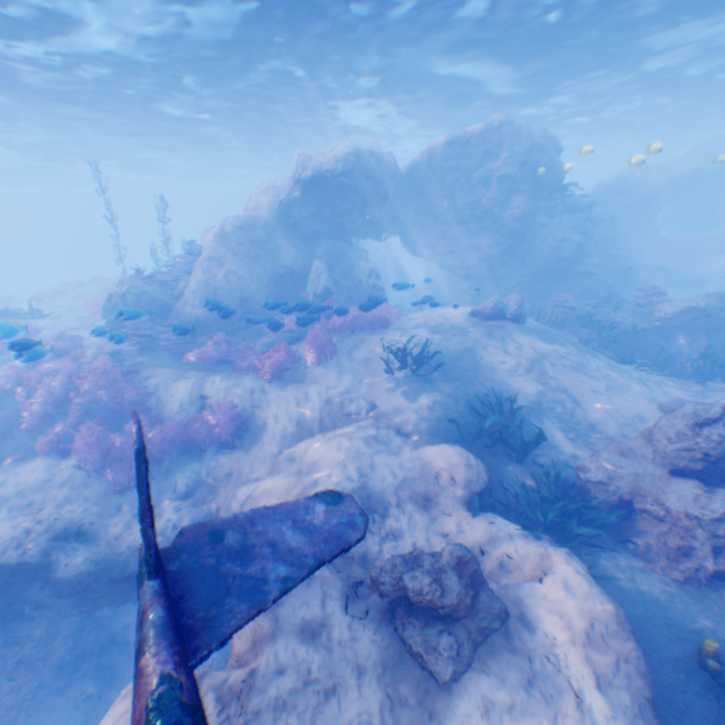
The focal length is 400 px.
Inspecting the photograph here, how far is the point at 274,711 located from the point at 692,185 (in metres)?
38.5

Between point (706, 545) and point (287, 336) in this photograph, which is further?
point (287, 336)

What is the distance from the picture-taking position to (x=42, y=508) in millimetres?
9853

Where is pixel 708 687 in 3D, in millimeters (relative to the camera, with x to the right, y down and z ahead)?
(4261, 4030, 5161)

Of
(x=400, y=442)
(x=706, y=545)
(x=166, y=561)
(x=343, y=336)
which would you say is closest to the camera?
(x=166, y=561)

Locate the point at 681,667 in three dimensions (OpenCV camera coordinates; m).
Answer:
(4.12, 3.96, 5.39)

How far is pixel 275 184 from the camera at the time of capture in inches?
768

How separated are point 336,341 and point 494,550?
27.9ft

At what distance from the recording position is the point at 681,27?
1692cm

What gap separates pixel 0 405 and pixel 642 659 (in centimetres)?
1711

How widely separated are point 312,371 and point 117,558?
6760 millimetres

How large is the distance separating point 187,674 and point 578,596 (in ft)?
15.4

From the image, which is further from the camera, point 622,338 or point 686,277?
point 686,277

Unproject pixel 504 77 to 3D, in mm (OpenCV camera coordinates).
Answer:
(7460, -15087, 21519)

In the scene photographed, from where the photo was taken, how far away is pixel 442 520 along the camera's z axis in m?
7.64

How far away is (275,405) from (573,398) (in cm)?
834

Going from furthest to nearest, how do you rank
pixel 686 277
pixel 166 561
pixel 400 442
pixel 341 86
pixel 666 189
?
pixel 666 189 > pixel 686 277 > pixel 341 86 > pixel 400 442 > pixel 166 561

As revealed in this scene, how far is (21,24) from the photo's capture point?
1331cm

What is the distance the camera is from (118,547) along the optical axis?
9.04 meters

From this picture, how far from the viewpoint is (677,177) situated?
28.0 m

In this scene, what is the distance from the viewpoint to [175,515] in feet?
31.7

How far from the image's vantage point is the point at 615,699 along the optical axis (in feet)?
14.5

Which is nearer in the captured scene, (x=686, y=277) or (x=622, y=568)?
(x=622, y=568)
